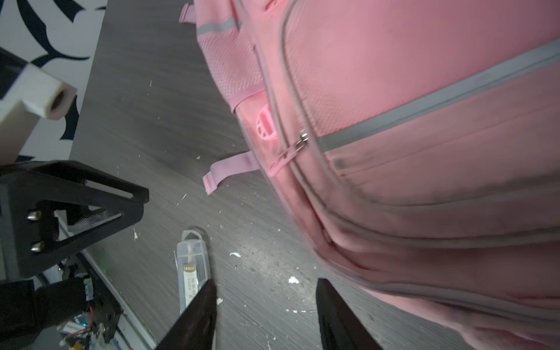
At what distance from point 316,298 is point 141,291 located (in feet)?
1.093

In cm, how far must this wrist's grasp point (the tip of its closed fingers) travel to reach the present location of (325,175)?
8.0

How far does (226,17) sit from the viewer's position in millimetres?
210

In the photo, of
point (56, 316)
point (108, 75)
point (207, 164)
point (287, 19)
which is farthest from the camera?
point (108, 75)

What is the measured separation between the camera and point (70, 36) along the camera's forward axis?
1.468ft

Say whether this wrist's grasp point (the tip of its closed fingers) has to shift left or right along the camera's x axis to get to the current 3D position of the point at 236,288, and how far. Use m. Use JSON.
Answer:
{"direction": "left", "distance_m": 0.037}

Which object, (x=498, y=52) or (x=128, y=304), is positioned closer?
(x=498, y=52)

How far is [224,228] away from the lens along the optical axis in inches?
9.89

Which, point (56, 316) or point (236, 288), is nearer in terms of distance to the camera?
point (236, 288)

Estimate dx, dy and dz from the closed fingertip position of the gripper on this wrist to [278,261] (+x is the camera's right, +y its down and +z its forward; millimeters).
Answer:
(12, 37, 120)

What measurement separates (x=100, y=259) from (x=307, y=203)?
442 mm

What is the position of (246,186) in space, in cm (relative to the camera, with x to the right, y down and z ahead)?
(-2.7, 1.2, 24.1)

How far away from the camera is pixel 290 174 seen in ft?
0.527

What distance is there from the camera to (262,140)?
19.0cm

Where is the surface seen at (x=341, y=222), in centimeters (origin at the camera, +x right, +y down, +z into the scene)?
(5.1, 3.1, 13.9)

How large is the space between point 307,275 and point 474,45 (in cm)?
19.5

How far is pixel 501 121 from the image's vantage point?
0.093 meters

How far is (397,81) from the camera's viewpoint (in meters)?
0.109

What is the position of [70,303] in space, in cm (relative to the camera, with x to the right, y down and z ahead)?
(-33.8, 20.3, 33.4)

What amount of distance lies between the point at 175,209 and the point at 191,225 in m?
0.039

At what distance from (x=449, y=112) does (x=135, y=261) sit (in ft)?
1.395

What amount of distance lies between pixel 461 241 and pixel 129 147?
45.5 centimetres

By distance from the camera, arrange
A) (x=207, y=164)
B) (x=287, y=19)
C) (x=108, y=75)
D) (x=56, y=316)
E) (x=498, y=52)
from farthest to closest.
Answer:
(x=108, y=75) → (x=56, y=316) → (x=207, y=164) → (x=287, y=19) → (x=498, y=52)

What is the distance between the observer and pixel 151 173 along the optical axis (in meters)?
0.329

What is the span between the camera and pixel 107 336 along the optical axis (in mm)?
332

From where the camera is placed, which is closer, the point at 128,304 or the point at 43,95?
the point at 43,95

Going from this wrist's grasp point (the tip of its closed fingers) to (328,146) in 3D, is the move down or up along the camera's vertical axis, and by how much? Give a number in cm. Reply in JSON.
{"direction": "up", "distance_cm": 6.9}
